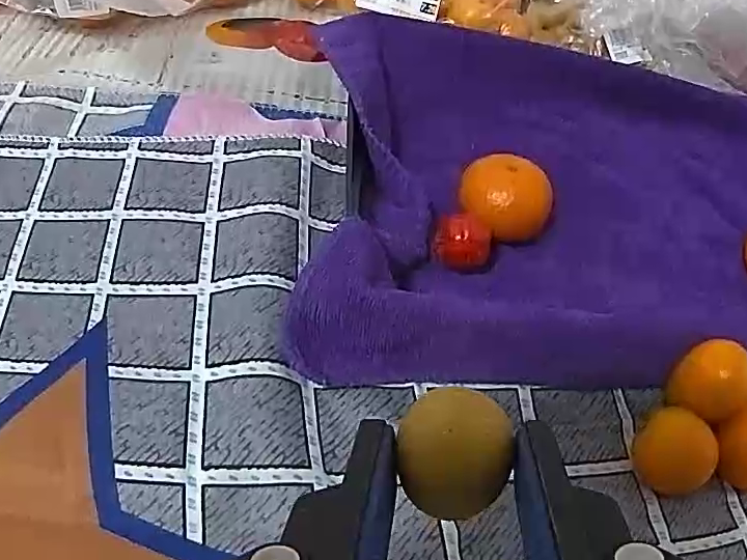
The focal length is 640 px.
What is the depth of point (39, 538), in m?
0.155
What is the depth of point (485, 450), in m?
0.109
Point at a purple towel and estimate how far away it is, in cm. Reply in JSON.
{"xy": [662, 172], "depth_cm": 36.5}
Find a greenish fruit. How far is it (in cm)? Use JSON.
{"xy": [454, 439], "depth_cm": 10.9}
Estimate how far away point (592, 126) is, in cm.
37.5
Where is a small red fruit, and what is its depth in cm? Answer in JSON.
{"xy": [461, 243], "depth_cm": 25.8}
